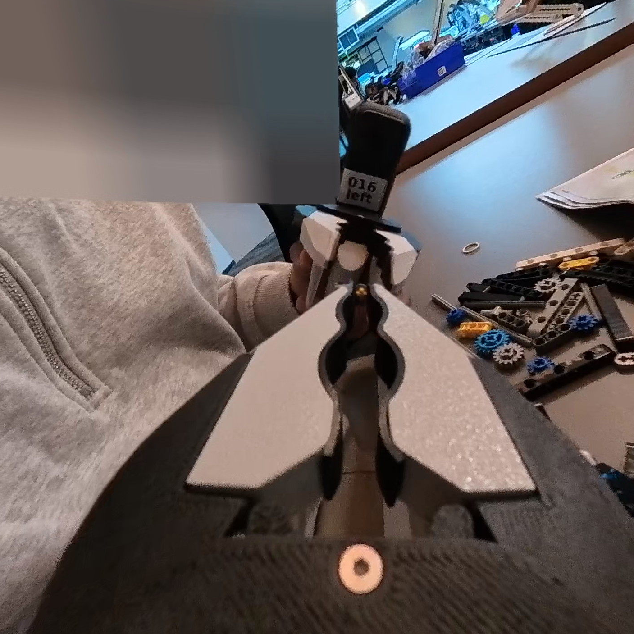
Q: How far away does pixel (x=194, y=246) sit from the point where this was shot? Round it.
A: 35cm
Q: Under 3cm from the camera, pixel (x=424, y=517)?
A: nope
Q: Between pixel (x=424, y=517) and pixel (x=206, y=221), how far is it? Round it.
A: 455cm
